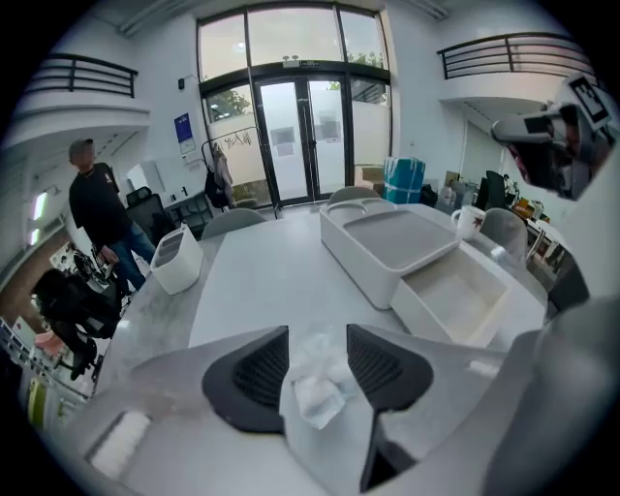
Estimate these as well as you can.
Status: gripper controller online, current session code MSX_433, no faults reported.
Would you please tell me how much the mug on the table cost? I can't tell its price from the photo.
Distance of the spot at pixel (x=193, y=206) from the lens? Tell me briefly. From where the picture was taken, the spot at pixel (x=193, y=206) is about 79.8 inches away.
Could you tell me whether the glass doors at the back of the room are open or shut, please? The glass doors appear to be shut.
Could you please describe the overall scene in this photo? A gripper with black jaws is over a table holding white containers and a mug, in a bright, high-ceilinged room. A person in a dark top and jeans stands on the left, and there are tall windows and glass doors at the back. Chairs are placed around the table, and railings run along the upper level on both sides.
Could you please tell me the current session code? MSX_433
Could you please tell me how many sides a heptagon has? Seven sides.
